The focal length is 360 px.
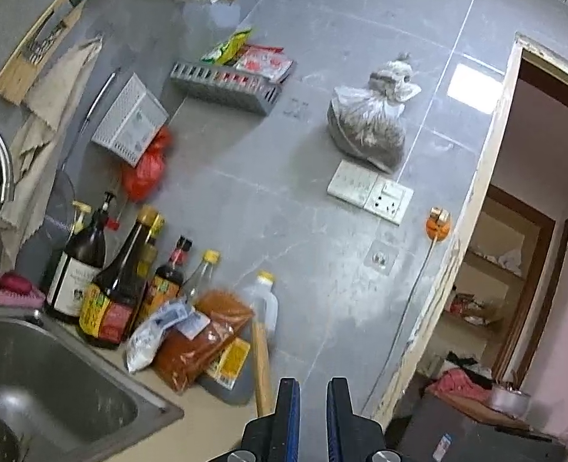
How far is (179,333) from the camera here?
1.981 ft

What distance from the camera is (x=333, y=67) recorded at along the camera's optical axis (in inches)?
33.71

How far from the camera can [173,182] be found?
0.845m

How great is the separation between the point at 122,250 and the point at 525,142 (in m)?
2.098

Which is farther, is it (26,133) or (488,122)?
(488,122)

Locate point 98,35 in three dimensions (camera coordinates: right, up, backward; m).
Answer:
(-0.354, 0.390, -0.554)

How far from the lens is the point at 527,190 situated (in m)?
1.882

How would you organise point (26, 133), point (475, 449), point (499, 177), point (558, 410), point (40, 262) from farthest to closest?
point (499, 177), point (558, 410), point (475, 449), point (40, 262), point (26, 133)

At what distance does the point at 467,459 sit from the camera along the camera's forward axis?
0.866 metres

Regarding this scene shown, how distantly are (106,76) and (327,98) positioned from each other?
1.652ft

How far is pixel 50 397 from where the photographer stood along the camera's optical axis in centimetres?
46.6

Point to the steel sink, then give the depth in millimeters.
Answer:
(119,388), 467 millimeters

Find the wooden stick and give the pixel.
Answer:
(260, 359)

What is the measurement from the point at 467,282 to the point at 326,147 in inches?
62.48

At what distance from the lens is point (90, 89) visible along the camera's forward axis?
604 millimetres

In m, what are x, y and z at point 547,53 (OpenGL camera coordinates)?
(0.789, 0.608, -0.809)

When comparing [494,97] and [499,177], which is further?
[499,177]

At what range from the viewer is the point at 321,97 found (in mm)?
837
